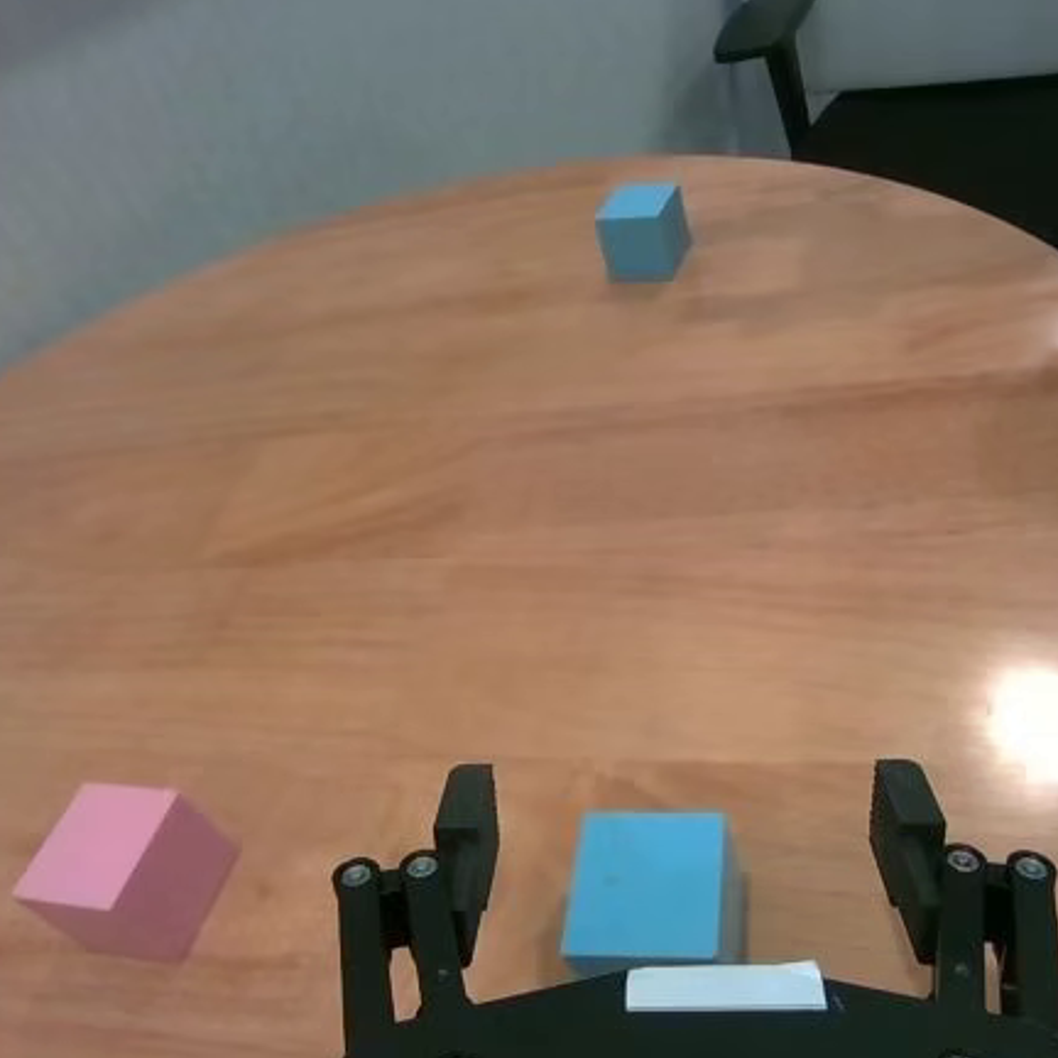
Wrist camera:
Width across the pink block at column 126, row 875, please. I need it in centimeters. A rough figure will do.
around 4 cm
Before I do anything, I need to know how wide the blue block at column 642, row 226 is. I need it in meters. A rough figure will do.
around 0.04 m
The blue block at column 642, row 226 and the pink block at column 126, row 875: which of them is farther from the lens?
the blue block
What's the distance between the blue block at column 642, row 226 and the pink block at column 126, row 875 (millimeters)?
around 302 mm
